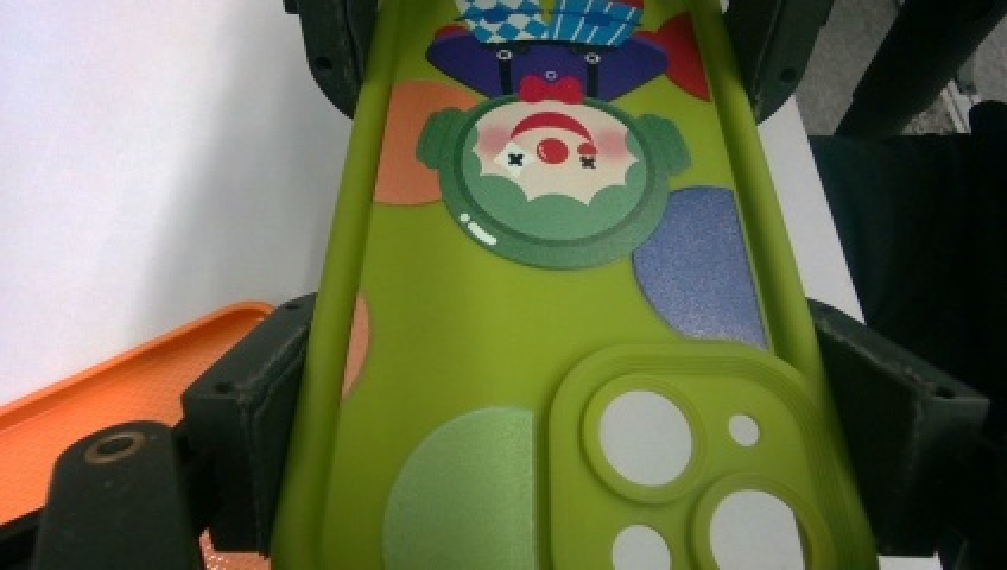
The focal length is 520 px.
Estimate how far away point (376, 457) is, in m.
0.059
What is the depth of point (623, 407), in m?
0.059
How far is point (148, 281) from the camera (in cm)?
16.1
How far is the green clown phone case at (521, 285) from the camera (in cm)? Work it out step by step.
True size ≈ 6.2 cm
Edge pixels: (321, 285), (801, 285)
Size in the image = 801 - 321 = 480 px
Distance = focal length * true size / size in the image = 520 * 6.2 / 480 = 6.7 cm
